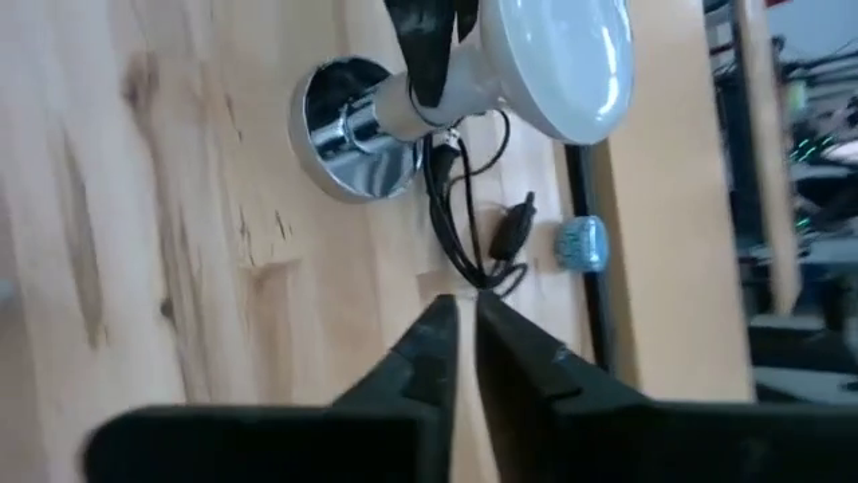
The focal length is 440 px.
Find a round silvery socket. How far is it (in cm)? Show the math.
Position in the image: (362, 165)
Opposite edges: (320, 66), (382, 198)
Apparent size = √((382 - 320)² + (198 - 66)²) = 146 px
Real size ≈ 9.2 cm
Depth = focal length · real size / apparent size = 440 · 9.2 / 146 = 27.7 cm
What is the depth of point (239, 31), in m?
0.25
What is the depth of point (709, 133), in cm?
92.5
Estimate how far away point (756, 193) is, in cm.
181.9
